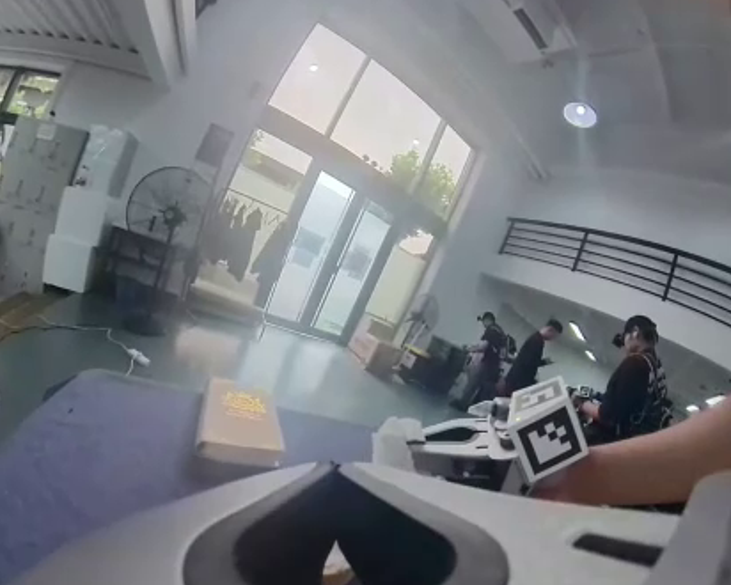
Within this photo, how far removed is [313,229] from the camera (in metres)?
6.84

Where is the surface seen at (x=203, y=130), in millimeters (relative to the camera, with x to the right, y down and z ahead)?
(-3162, -3391, 4538)

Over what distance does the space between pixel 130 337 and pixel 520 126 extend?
11.00 metres

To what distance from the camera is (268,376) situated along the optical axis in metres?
3.96

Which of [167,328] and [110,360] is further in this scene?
[167,328]

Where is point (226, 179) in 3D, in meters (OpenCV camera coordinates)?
(-2.828, -2.422, 5.031)

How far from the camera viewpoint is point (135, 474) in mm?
443

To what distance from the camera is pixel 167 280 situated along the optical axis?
4780 millimetres

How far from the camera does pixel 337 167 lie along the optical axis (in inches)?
263.94

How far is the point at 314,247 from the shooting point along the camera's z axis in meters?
6.99

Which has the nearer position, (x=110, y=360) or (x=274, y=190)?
(x=110, y=360)

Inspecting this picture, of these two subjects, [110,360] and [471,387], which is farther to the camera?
[471,387]

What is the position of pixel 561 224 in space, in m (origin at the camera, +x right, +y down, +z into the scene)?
(6.084, -2.279, 7.432)

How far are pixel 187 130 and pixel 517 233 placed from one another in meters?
9.64

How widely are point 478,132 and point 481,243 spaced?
359.2 cm

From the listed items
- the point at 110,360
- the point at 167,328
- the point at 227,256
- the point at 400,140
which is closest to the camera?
the point at 110,360

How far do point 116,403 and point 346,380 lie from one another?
16.793ft

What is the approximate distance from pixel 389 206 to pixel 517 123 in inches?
197.21

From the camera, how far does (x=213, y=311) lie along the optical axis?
5.57 metres

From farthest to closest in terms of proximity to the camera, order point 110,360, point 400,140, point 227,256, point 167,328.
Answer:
point 400,140, point 227,256, point 167,328, point 110,360

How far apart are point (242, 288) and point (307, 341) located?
2.20m

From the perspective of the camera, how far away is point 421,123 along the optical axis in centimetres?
744.9

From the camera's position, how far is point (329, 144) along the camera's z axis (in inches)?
253.28
